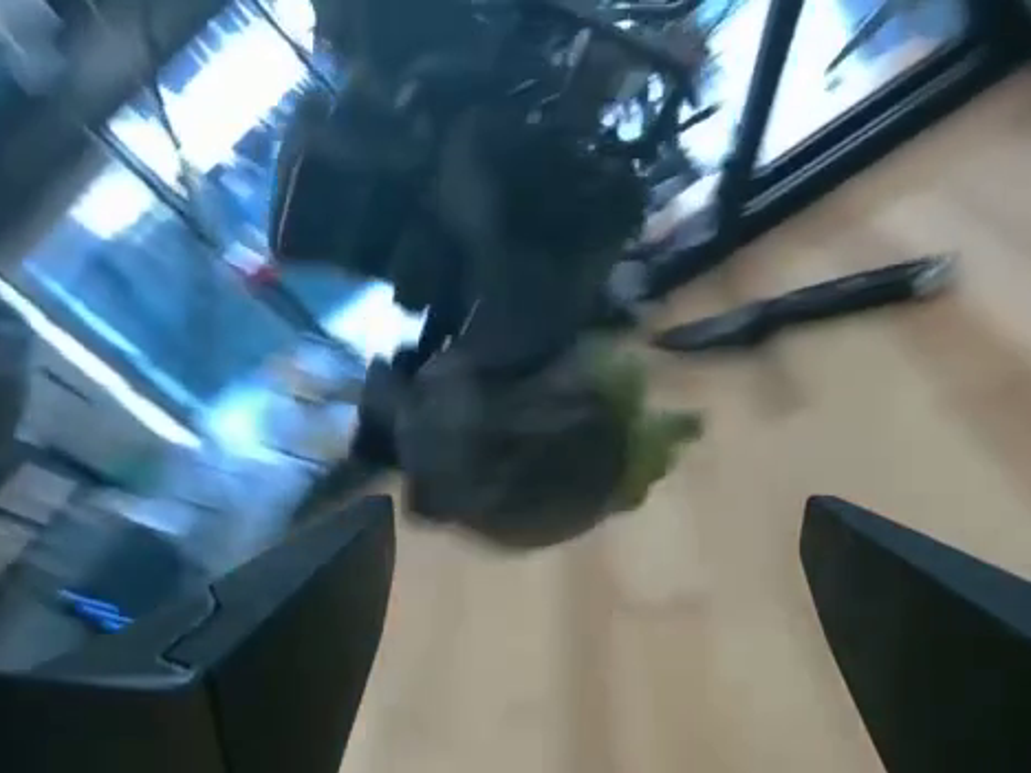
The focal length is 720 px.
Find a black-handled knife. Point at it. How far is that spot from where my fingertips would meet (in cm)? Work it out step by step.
Where the fingertips would meet: pixel (613, 528), depth ≈ 11.0 cm
Black-handled knife: pixel (917, 278), depth ≈ 38.8 cm
Ahead = object depth - fingertip depth = 38.8 - 11.0 = 27.8 cm
Right of the fingertips ≈ 19.3 cm
Down from the fingertips ≈ -8.7 cm
Straight-line distance = sqrt(ahead^2 + right^2 + down^2) = sqrt(27.8^2 + 19.3^2 + (-8.7)^2) = 34.9 cm
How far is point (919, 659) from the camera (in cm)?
7.9
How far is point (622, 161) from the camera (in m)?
0.200
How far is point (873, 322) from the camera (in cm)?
39.8
